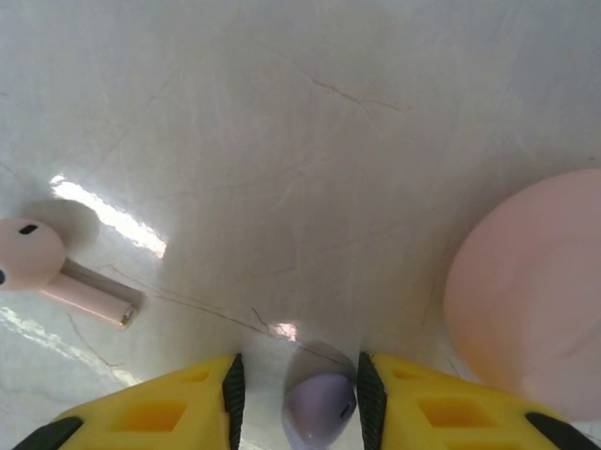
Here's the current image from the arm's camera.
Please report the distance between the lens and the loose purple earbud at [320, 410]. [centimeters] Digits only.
8.4
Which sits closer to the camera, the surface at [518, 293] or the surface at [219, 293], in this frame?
surface at [518, 293]
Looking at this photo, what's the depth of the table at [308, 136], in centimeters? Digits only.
7.3
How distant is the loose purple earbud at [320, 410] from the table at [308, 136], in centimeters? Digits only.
5.8
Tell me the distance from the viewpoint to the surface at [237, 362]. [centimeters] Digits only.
8.5
